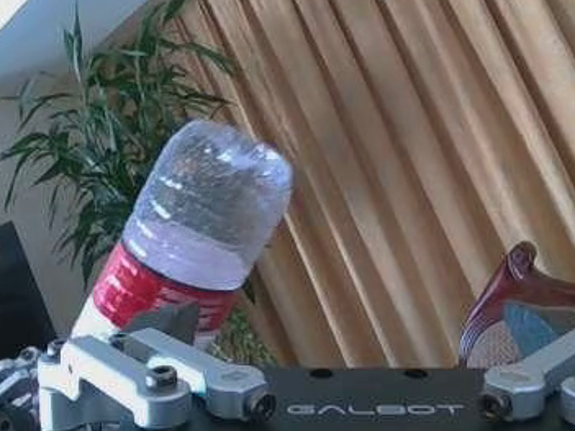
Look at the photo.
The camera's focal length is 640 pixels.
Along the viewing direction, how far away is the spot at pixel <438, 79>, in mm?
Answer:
2210 millimeters.
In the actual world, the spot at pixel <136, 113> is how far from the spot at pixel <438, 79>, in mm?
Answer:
1058 millimeters.
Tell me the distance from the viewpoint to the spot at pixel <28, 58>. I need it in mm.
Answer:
2619 millimeters.
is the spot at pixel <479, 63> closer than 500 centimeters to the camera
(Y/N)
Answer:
Y.
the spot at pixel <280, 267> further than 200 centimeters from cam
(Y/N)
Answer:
Y.
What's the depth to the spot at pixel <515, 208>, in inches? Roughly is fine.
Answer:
85 inches.
